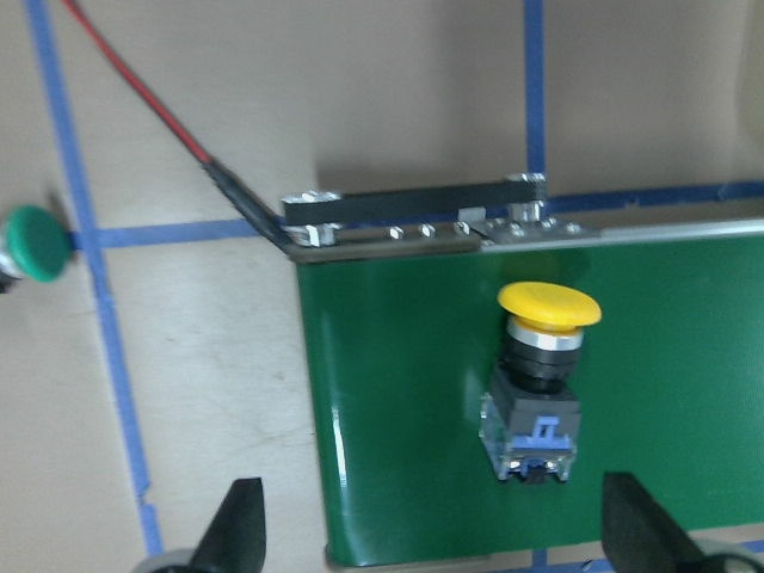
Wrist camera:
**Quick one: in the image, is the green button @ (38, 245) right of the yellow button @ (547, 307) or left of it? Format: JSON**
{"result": "left"}

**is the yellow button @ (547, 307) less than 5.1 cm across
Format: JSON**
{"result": true}

